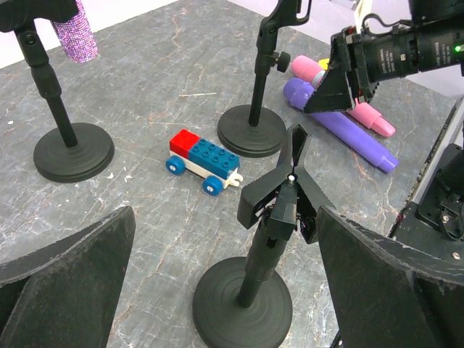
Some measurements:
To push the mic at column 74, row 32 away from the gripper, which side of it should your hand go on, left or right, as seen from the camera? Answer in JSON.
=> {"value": "right"}
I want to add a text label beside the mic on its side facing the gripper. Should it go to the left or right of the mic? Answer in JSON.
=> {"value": "right"}
